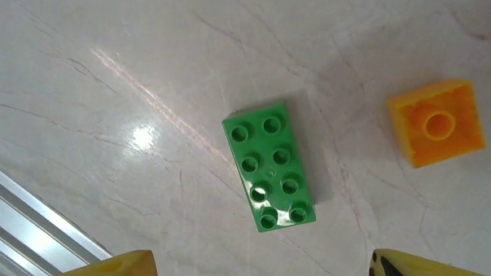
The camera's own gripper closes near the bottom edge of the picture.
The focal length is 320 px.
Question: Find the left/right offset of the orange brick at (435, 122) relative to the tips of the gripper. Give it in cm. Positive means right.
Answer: 8

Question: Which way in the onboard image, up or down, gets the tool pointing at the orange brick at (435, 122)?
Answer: up

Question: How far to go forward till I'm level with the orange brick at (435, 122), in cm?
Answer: 7

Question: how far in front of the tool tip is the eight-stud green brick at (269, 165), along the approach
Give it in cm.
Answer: 7

